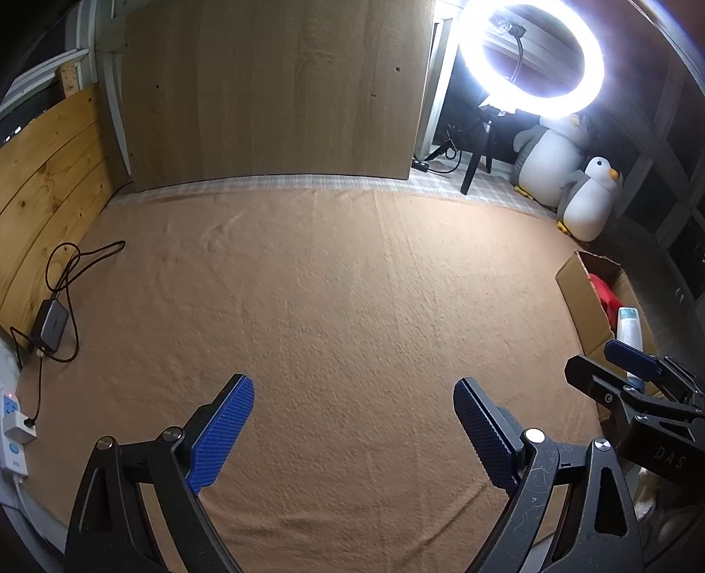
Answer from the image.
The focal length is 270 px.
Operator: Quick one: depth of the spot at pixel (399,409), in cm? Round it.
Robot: 23 centimetres.
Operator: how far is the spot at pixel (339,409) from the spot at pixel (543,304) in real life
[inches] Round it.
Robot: 13 inches.
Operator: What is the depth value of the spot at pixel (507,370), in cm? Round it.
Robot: 26 centimetres.
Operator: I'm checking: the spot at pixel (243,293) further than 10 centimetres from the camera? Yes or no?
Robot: Yes.
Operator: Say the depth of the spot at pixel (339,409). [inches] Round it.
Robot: 9 inches.
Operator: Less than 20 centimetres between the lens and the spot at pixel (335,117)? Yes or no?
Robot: No.
